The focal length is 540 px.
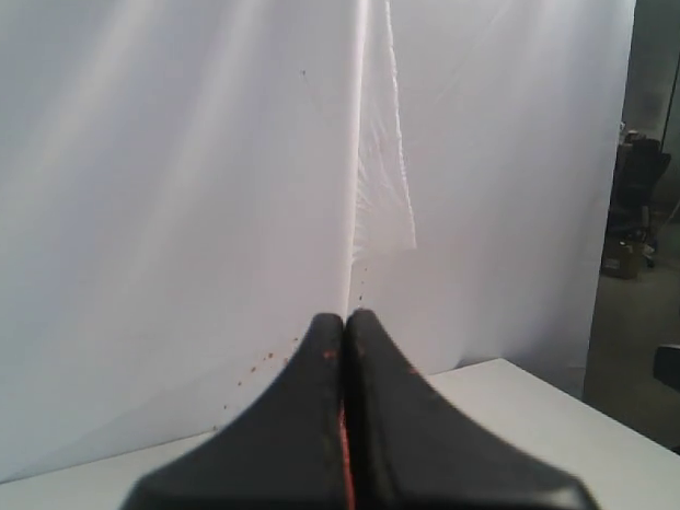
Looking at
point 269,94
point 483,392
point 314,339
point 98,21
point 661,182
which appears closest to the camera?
point 314,339

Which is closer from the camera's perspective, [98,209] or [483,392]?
[98,209]

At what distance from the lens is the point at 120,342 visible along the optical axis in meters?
0.621

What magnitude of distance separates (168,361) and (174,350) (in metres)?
0.015

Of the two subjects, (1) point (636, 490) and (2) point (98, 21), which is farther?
(1) point (636, 490)

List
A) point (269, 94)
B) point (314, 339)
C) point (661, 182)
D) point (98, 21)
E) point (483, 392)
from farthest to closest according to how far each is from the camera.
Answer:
point (661, 182) > point (483, 392) > point (269, 94) > point (98, 21) > point (314, 339)

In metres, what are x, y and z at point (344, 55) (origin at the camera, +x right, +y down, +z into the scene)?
(0.005, -0.248, 0.660)

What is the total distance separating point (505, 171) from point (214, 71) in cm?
48.0

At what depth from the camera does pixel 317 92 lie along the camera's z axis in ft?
2.149

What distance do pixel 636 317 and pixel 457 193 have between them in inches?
124.15

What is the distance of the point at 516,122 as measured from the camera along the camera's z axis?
83.0cm

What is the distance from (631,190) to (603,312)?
1664mm

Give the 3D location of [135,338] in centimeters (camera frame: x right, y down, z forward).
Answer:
(-23.5, 9.6, 62.8)

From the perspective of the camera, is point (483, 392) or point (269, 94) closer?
point (269, 94)

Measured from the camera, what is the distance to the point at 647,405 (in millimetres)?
2394

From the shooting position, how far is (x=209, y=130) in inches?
23.83

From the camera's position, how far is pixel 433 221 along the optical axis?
80.2 cm

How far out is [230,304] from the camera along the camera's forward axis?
675 millimetres

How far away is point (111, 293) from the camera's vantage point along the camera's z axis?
0.599 meters

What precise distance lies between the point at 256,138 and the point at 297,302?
0.226 meters

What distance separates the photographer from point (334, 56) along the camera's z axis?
25.75 inches

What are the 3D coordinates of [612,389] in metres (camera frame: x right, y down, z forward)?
(1.249, 0.612, 2.531)

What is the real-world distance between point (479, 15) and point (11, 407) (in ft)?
2.465
